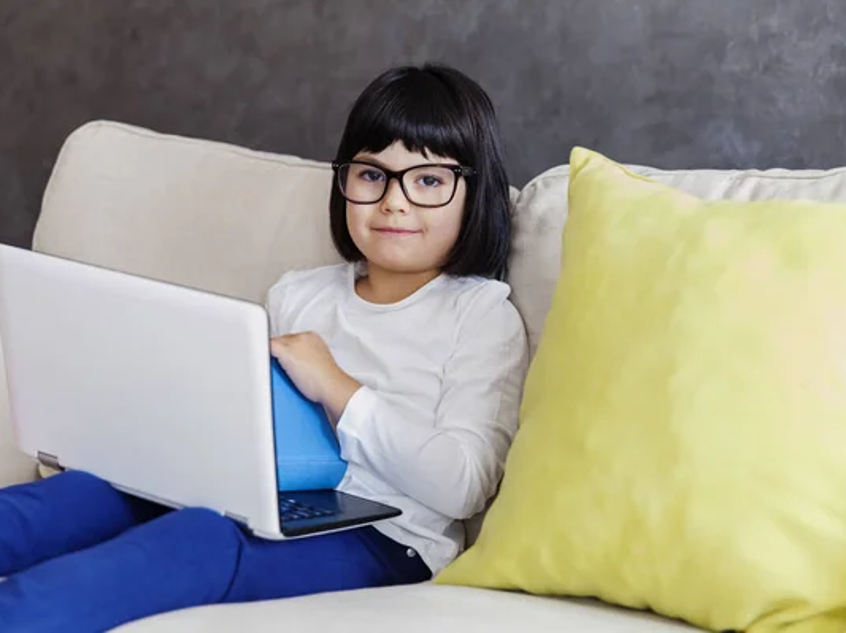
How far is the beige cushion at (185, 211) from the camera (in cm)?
267.5
